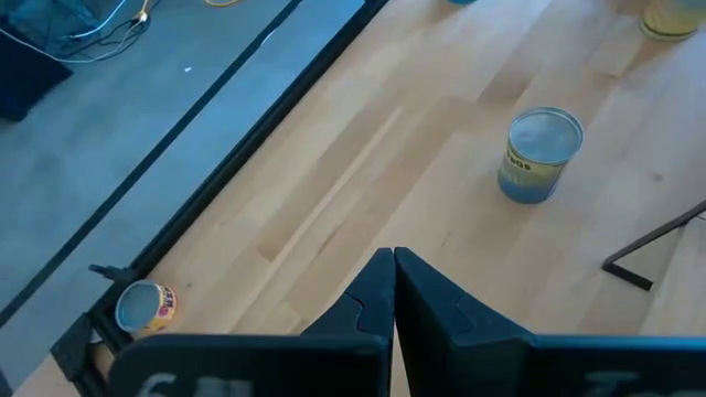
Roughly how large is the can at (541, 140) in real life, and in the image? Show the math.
Actual size ≈ 11.0 cm
Endpoints: (509, 196), (561, 109)
Apparent size = √((561 − 509)² + (196 − 109)²) = 101 px
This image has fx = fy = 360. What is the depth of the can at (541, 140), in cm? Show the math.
Depth = focal length × actual size / apparent size = 360 × 11.0 / 101 = 39.2 cm
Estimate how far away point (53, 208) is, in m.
1.826
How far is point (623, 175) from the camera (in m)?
0.414
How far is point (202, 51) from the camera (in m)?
2.073
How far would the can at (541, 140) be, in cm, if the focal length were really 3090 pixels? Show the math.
Depth = focal length × actual size / apparent size = 3090 × 11.0 / 101 = 336.5 cm
